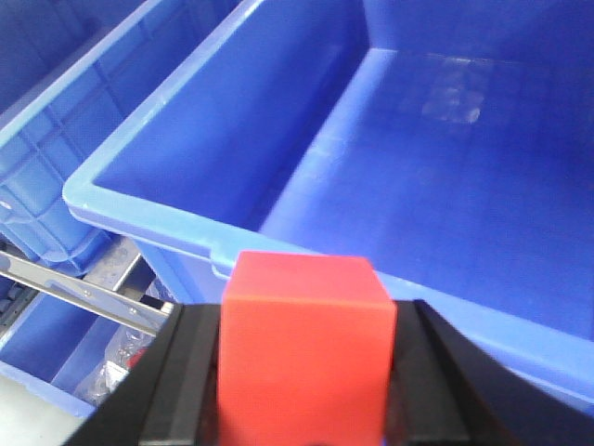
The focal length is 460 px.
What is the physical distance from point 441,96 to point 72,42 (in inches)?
21.96

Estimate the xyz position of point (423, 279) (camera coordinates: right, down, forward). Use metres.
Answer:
(0.107, 0.060, 0.389)

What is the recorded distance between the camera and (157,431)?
70 millimetres

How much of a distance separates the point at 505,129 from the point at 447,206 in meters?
0.128

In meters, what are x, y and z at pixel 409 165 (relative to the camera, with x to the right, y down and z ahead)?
(0.118, -0.044, 0.481)

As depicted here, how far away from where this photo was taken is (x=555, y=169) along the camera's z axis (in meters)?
0.449

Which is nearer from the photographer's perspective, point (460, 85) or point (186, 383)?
point (186, 383)

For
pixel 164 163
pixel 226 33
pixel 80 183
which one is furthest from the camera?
pixel 226 33

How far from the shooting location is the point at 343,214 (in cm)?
45.1

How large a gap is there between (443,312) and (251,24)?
308 mm

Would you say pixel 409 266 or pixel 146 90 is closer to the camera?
pixel 409 266

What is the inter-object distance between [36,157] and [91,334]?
674 mm

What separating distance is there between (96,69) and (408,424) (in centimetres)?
40.6

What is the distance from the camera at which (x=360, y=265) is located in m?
0.114

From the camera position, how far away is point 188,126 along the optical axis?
35.2 cm

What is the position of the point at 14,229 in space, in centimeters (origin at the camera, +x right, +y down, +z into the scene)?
(-23.7, 1.8, 38.9)

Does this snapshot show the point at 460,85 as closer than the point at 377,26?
Yes

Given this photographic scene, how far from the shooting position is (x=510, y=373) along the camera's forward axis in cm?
7.9

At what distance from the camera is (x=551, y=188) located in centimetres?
43.5

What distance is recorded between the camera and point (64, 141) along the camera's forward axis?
38.8 cm

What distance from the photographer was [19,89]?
67.5 cm

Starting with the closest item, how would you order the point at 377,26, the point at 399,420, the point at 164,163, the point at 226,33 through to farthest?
the point at 399,420
the point at 164,163
the point at 226,33
the point at 377,26

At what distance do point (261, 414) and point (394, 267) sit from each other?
322mm
